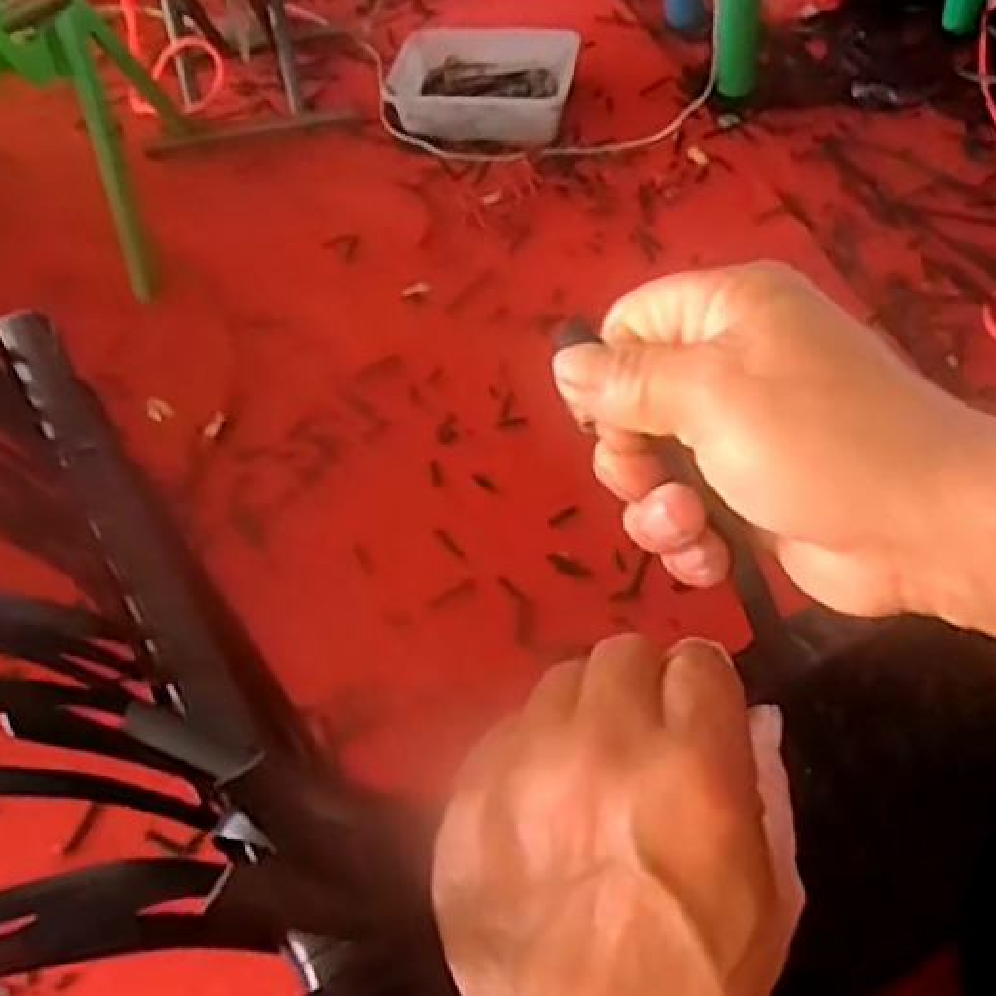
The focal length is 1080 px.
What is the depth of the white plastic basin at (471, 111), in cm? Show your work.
Opposite edges: (385, 79), (572, 85)
True size ≈ 28.9 cm
Size in pixels = √((572 − 385)² + (85 − 79)²) = 187 px
Depth = focal length × true size / size in pixels = 1080 × 28.9 / 187 = 166.9 cm
